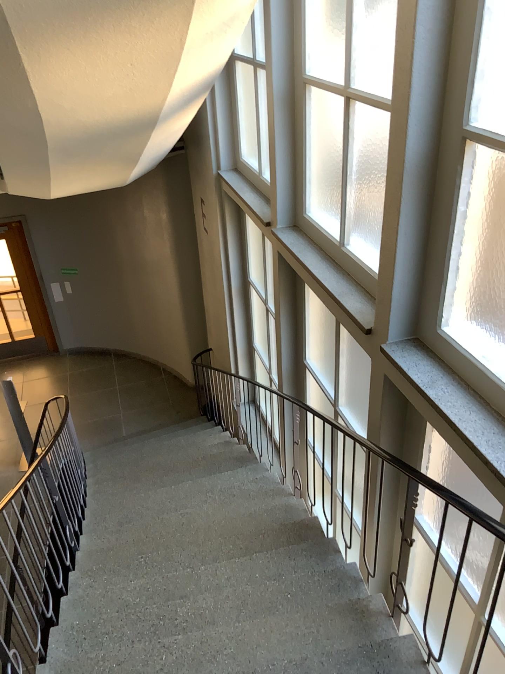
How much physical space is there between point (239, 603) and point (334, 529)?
2.65 feet

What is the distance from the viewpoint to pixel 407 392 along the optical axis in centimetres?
258

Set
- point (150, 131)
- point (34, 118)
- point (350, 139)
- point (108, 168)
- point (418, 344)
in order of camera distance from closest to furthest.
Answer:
point (418, 344) < point (350, 139) < point (34, 118) < point (150, 131) < point (108, 168)

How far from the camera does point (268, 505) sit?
4.17 meters

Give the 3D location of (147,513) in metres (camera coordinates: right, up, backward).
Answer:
(-0.80, -1.41, -4.30)

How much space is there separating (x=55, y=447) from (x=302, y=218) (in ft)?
7.85

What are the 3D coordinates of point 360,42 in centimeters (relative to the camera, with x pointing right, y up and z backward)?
(53, 141, -275)

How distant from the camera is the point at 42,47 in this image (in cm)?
255

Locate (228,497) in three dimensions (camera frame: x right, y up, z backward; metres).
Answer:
(-0.18, -1.32, -4.43)

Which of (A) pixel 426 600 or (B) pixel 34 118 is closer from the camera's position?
(A) pixel 426 600

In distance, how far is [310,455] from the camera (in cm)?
397

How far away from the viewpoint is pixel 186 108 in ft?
13.0

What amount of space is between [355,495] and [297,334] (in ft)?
5.72

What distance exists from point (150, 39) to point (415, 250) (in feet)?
5.21

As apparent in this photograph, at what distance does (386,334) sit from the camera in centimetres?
268

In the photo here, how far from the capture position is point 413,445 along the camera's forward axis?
2889mm

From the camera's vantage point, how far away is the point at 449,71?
6.75 feet

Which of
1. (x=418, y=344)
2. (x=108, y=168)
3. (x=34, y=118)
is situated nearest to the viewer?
(x=418, y=344)

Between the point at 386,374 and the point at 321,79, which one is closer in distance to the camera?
the point at 386,374

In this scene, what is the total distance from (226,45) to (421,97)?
147cm

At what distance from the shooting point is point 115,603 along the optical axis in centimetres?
298

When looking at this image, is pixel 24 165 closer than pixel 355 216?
No

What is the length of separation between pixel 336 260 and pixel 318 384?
3.97 feet
